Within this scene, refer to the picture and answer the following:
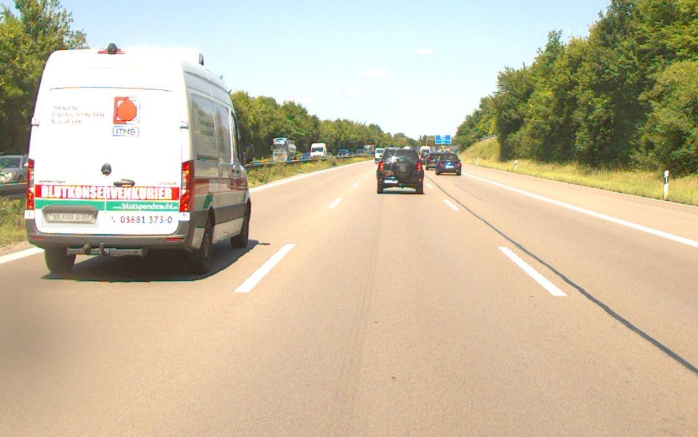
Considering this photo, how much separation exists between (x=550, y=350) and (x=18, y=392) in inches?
155

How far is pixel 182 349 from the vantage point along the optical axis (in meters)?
8.36

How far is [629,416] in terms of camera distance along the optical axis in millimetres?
6282

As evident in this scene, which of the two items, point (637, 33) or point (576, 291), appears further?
point (637, 33)

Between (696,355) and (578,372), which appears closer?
(578,372)

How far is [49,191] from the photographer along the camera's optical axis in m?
10.9

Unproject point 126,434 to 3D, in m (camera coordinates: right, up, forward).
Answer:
(-1.19, -1.10, 5.87)

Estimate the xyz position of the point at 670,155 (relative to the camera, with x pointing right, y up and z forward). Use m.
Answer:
(15.28, 2.83, 49.66)

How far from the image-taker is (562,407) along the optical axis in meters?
6.48

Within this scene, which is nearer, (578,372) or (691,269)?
(578,372)

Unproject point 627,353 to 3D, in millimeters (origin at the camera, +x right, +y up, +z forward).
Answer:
(2164, -994, 8225)

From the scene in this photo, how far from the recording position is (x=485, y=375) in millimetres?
7457

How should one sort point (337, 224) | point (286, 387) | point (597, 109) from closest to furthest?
point (286, 387) → point (337, 224) → point (597, 109)

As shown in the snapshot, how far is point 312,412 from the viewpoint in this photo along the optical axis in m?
6.38

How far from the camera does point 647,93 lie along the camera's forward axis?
52.4 m

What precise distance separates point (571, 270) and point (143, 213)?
606 centimetres

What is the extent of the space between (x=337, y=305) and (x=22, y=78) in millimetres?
73805

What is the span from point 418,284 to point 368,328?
10.6 ft

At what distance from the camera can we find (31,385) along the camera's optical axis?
23.4 feet

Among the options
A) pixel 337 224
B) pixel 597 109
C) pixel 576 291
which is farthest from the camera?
pixel 597 109

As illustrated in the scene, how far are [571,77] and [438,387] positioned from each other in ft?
234

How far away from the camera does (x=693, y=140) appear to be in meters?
47.1

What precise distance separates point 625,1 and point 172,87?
5459 cm
